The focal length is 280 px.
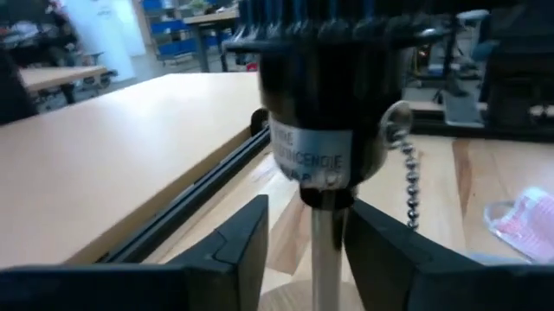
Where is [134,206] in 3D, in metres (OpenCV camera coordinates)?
(-0.189, 0.064, 0.363)

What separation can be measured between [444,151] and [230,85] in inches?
26.72

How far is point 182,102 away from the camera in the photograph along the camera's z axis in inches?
31.49

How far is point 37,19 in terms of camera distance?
195.2 cm

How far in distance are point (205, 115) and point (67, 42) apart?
2136mm

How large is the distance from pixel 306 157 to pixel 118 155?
53.7 centimetres

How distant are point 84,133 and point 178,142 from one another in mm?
287

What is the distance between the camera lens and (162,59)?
4.715m

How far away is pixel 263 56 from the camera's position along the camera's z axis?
2.64 inches

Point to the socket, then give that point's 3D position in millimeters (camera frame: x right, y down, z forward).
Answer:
(325,103), at (11, -13, 66)

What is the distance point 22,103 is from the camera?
2.795 feet

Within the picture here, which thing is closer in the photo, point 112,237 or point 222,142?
point 112,237

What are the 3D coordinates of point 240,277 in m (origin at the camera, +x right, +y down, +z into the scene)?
(-0.008, 0.026, 0.060)

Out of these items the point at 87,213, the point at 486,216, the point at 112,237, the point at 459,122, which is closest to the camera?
the point at 486,216

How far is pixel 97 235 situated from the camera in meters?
0.320

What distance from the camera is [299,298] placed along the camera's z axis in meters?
0.231

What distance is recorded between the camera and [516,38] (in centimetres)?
35.9

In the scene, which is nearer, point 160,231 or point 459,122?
point 160,231

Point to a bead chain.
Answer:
[411,182]
